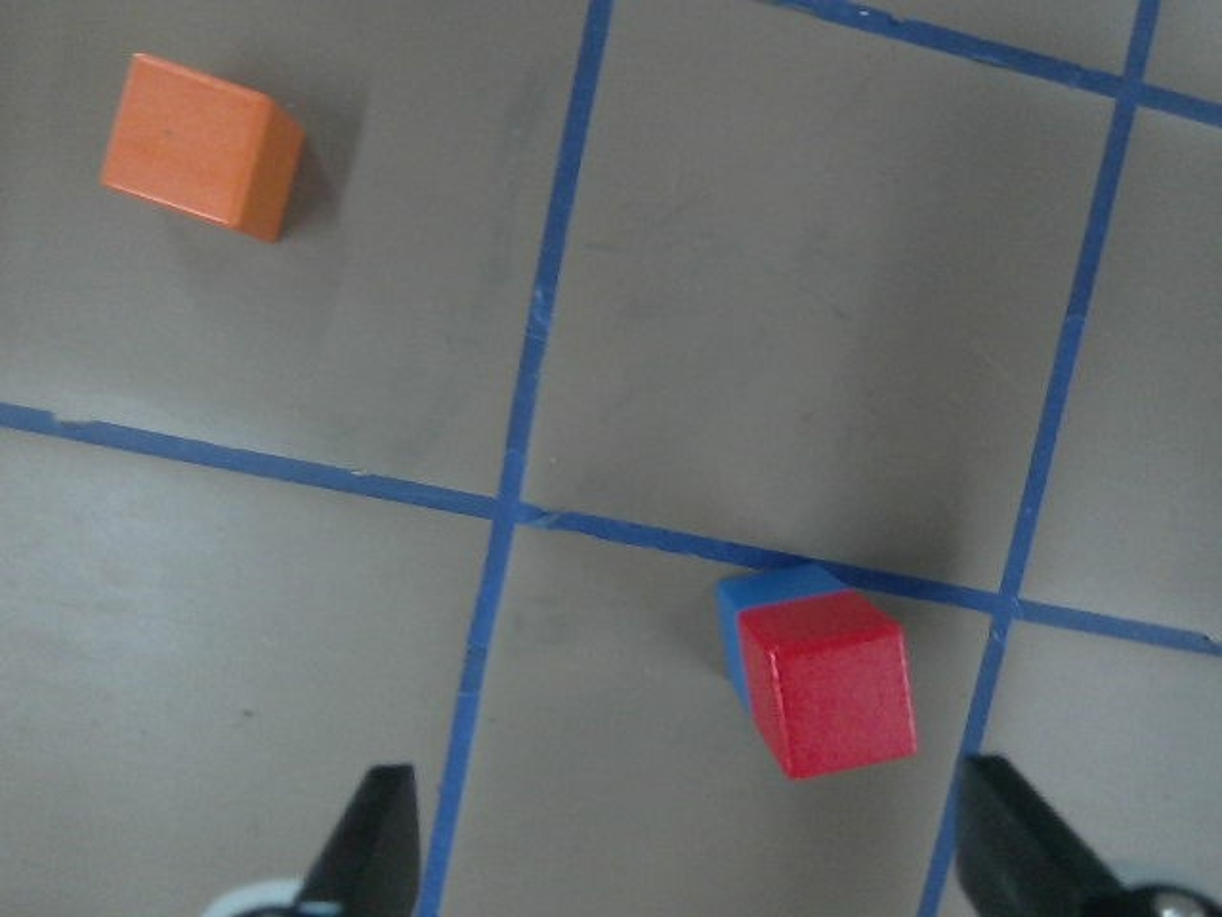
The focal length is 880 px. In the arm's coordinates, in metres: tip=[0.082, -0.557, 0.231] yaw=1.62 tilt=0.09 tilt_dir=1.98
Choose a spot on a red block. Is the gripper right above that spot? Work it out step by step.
Red block: at (825, 660)
Spot straight below the gripper: (597, 558)
Gap right in the picture ≈ 0.075 m
Gap up in the picture ≈ -0.024 m
Picture right, in the arm's axes = (cos(yaw), sin(yaw)) = (cos(1.62), sin(1.62)) = (-0.049, 0.999)
Picture up, in the arm's axes = (-sin(yaw), cos(yaw)) = (-0.999, -0.049)
Move = gap right × picture right + gap up × picture up = 0.075 × (-0.049, 0.999) + (-0.024) × (-0.999, -0.049) = (0.020, 0.076) m
New position = tip + move = (0.082, -0.557) + (0.020, 0.076) = (0.102, -0.481) m
Length of the move = √(0.020² + 0.076²) = 0.079 m
Lined up (within 0.02 m)? 0.079 ≥ 0.02, so no
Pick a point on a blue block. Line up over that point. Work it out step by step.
Blue block: at (774, 587)
Spot straight below the gripper: (597, 558)
Gap right in the picture ≈ 0.075 m
Gap up in the picture ≈ -0.011 m
Picture right, in the arm's axes = (cos(yaw), sin(yaw)) = (cos(1.62), sin(1.62)) = (-0.049, 0.999)
Picture up, in the arm's axes = (-sin(yaw), cos(yaw)) = (-0.999, -0.049)
Move = gap right × picture right + gap up × picture up = 0.075 × (-0.049, 0.999) + (-0.011) × (-0.999, -0.049) = (0.007, 0.075) m
New position = tip + move = (0.082, -0.557) + (0.007, 0.075) = (0.089, -0.482) m
Length of the move = √(0.007² + 0.075²) = 0.075 m
Already lined up (within 0.02 m)? 0.075 ≥ 0.02, so no
